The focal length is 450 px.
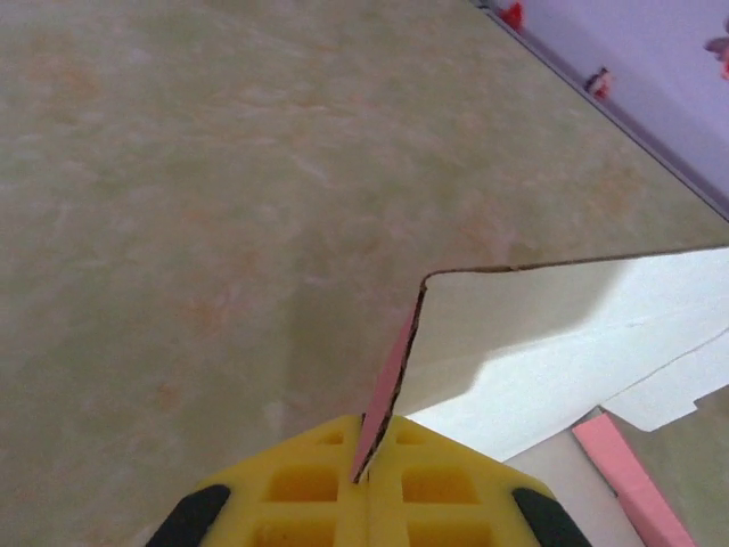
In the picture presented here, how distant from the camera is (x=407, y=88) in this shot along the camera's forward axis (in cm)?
45.0

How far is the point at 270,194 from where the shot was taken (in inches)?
12.56

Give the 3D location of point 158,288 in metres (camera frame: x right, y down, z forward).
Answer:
(-0.118, 0.009, 0.255)

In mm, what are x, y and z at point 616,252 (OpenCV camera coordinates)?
(225, -18, 397)

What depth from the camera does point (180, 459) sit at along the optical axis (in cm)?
21.1

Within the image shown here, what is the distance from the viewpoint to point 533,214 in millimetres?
393

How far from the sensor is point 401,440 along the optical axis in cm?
8.0

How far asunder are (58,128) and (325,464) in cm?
33.0

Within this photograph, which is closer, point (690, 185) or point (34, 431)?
point (34, 431)

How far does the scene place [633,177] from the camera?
47.9 cm

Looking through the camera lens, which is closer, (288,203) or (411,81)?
(288,203)

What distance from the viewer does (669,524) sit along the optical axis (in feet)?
0.776

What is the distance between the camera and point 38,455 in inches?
7.72

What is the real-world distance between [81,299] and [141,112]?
160 millimetres

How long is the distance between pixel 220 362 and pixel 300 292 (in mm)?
66

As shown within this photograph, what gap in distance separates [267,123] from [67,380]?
23.5cm

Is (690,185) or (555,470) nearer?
(555,470)
